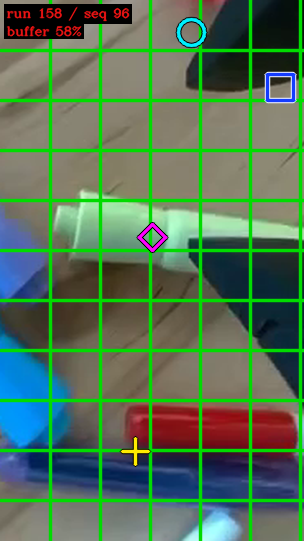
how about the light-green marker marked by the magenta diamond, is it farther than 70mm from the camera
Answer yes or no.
Yes.
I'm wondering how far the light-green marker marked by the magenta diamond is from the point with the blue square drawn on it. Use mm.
69mm.
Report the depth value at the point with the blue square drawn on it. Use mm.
165mm.
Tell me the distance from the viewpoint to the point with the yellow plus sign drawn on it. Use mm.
152mm.
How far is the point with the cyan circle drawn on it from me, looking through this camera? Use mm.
159mm.
